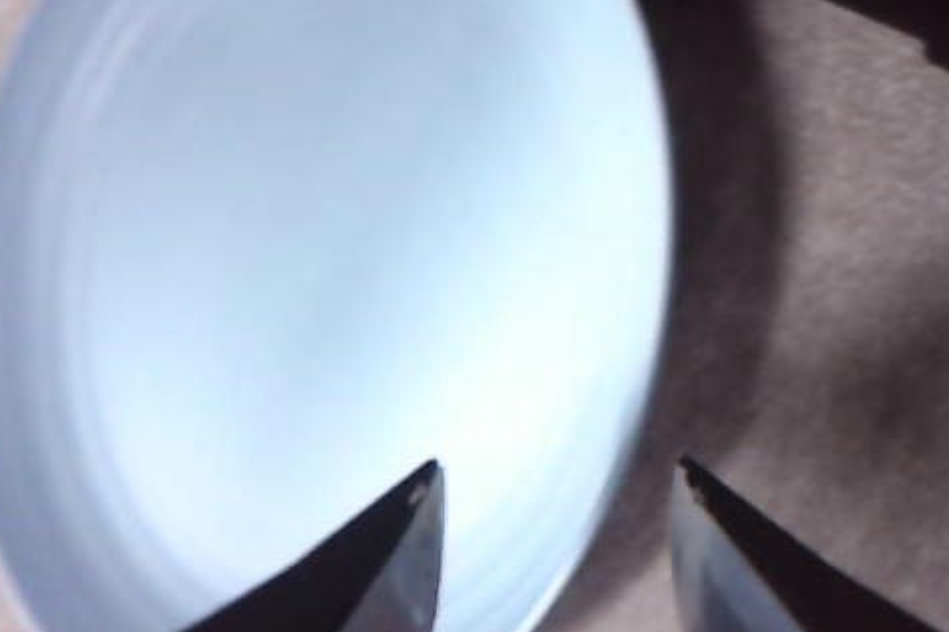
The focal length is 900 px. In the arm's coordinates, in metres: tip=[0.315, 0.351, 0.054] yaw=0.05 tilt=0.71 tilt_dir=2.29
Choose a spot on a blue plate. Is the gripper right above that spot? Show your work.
Blue plate: pixel (308, 232)
Where the gripper would land: (609, 480)
Error right in the image ~ -0.081 m
Error up in the image ~ 0.054 m
Image right, in the arm's axes = (cos(yaw), sin(yaw)) = (cos(0.05), sin(0.05)) = (0.999, 0.050)
Image up, in the arm's axes = (-sin(yaw), cos(yaw)) = (-0.050, 0.999)
Move = error right * image right + error up * image up = -0.081 * (0.999, 0.050) + 0.054 * (-0.050, 0.999) = (-0.084, 0.050) m
Target = tip + move = (0.315, 0.351) + (-0.084, 0.050) = (0.231, 0.401) m
Length of the move = sqrt((-0.084)**2 + 0.050**2) = 0.098 m
Lined up (within 0.02 m)? 0.098 >= 0.02, so no
